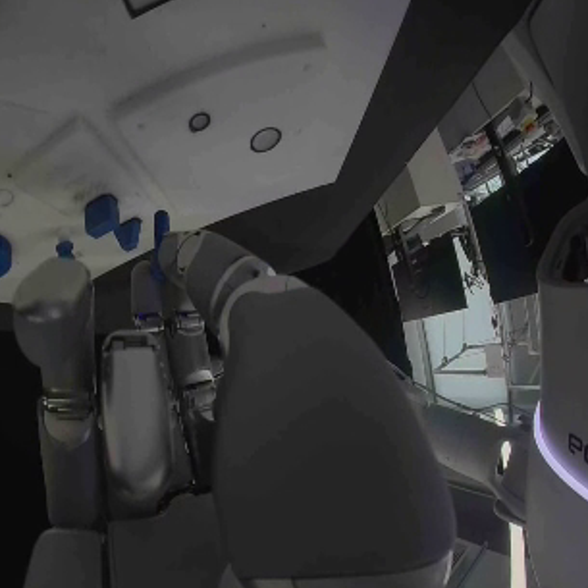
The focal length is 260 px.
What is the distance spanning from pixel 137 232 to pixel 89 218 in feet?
0.166

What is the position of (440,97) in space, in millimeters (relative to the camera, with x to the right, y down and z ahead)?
(136, -142, 199)

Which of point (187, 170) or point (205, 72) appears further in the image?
point (187, 170)

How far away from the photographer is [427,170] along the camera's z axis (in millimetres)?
1468

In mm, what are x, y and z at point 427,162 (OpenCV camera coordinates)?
(831, -651, 1471)

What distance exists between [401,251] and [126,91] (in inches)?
74.82

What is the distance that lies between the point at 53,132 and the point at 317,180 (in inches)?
9.32

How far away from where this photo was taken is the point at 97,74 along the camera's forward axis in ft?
0.257

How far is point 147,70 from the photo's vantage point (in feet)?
0.303

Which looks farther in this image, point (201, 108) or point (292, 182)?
point (292, 182)

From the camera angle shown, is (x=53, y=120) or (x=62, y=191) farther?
(x=62, y=191)

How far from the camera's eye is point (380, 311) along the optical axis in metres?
1.676

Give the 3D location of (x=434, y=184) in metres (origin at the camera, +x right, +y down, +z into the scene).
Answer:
(0.878, -0.552, 1.482)

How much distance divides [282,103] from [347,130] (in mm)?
81

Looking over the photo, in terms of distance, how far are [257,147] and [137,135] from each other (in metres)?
0.084

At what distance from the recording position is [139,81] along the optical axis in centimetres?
9.5

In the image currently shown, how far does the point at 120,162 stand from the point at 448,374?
4.694 metres

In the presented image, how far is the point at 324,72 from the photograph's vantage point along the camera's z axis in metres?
0.139

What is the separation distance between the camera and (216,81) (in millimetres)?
114

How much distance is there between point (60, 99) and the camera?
0.075m

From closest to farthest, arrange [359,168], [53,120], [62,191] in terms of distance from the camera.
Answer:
[53,120] < [62,191] < [359,168]

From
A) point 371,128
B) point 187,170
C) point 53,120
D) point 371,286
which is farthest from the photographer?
point 371,286

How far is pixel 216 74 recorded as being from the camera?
11.0 cm
